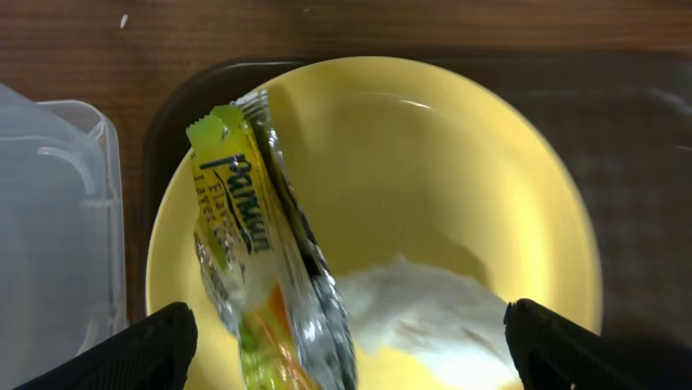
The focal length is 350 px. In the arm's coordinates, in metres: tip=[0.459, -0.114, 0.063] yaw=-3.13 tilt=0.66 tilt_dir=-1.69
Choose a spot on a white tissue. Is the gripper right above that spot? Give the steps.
White tissue: pixel (422, 309)
Where the gripper would land: (336, 304)
Error right in the picture ~ 0.033 m
Error up in the picture ~ -0.001 m
Picture right, in the arm's axes = (cos(yaw), sin(yaw)) = (cos(-3.13), sin(-3.13)) = (-1.000, -0.012)
Picture up, in the arm's axes = (-sin(yaw), cos(yaw)) = (0.012, -1.000)
Move = error right * picture right + error up * picture up = 0.033 * (-1.000, -0.012) + (-0.001) * (0.012, -1.000) = (-0.033, 0.001) m
New position = tip + move = (0.459, -0.114) + (-0.033, 0.001) = (0.426, -0.113) m
Length of the move = sqrt((-0.033)**2 + 0.001**2) = 0.033 m
Lined up (within 0.02 m)? 0.033 >= 0.02, so no
